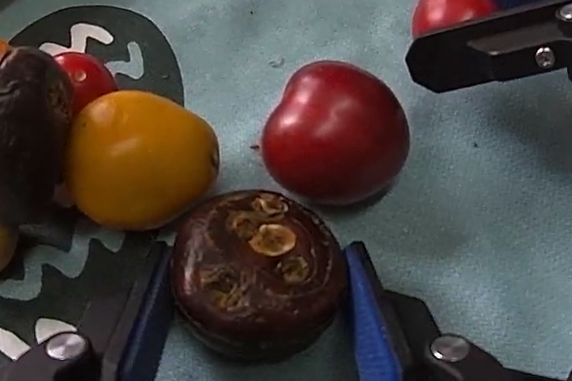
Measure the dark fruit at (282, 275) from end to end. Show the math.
True size ≈ 4.1 cm
Edge pixels: (171, 275), (347, 275)
Apparent size = 347 − 171 = 176 px
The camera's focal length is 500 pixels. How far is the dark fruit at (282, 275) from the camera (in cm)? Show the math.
Depth = focal length × true size ÷ apparent size = 500 × 4.1 ÷ 176 = 11.6 cm
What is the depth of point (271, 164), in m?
0.133
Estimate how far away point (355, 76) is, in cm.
13.0
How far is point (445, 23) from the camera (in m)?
0.138
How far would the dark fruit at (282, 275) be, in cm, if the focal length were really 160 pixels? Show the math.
Depth = focal length × true size ÷ apparent size = 160 × 4.1 ÷ 176 = 3.7 cm
